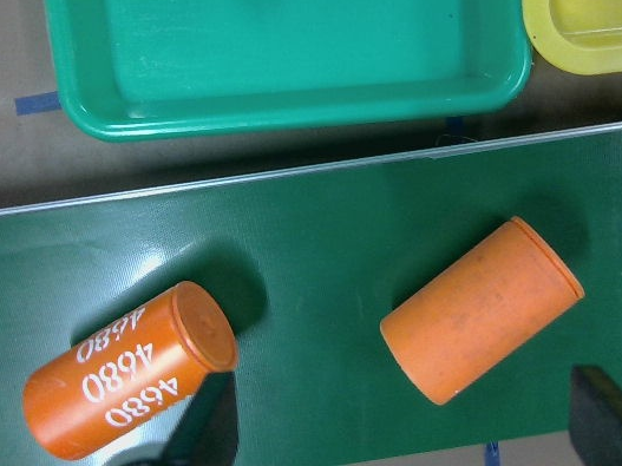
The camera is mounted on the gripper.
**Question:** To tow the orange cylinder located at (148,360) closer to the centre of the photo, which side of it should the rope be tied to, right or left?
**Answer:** Right.

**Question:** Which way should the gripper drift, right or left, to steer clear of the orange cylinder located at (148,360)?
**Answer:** Right.

